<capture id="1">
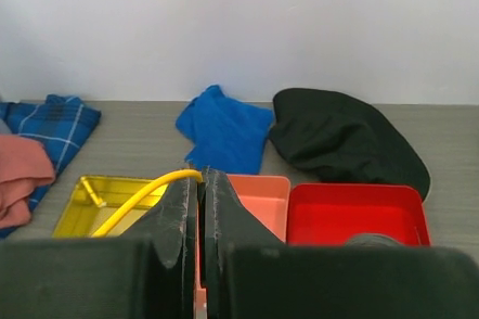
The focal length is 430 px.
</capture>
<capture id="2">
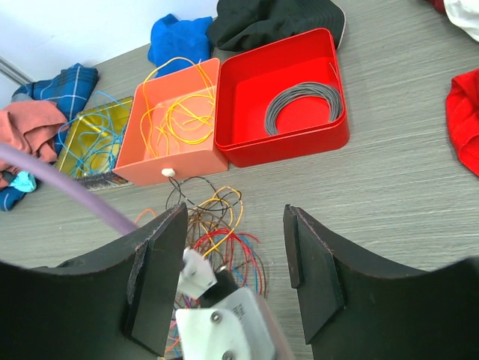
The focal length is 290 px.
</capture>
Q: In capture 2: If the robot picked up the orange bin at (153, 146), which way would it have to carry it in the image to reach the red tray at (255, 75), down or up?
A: Up.
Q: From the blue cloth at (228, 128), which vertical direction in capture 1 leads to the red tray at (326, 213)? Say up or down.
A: Down.
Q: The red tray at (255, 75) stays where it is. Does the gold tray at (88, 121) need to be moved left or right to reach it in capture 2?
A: Right.
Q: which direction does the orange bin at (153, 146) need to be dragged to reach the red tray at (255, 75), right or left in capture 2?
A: Right.
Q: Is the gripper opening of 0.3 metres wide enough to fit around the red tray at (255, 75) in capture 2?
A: Yes.
